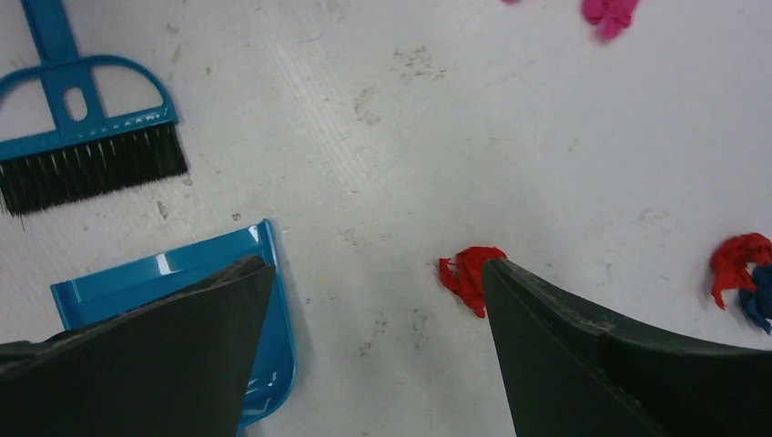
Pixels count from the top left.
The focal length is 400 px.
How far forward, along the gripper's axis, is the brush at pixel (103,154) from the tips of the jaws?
10 centimeters
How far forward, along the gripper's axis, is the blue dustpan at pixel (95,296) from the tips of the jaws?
3 centimeters
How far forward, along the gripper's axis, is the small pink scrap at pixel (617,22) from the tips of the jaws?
21 centimeters
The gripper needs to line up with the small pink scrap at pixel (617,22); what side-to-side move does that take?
Right: 18 centimeters
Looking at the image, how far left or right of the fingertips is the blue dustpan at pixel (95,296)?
Left: 17 centimeters
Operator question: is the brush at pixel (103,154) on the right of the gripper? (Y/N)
N
